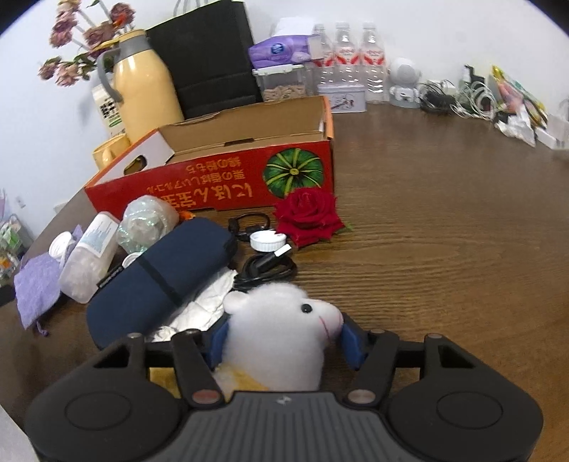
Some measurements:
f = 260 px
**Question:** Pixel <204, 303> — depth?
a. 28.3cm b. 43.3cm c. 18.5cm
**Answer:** c

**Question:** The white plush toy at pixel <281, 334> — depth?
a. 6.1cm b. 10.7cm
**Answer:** b

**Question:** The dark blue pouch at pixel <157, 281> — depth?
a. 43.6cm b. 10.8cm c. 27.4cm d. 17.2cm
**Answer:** d

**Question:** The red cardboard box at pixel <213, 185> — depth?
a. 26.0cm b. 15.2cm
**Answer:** a

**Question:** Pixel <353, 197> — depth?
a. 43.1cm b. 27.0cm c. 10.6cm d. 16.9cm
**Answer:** b

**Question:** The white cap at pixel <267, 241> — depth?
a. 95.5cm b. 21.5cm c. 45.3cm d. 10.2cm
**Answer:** b

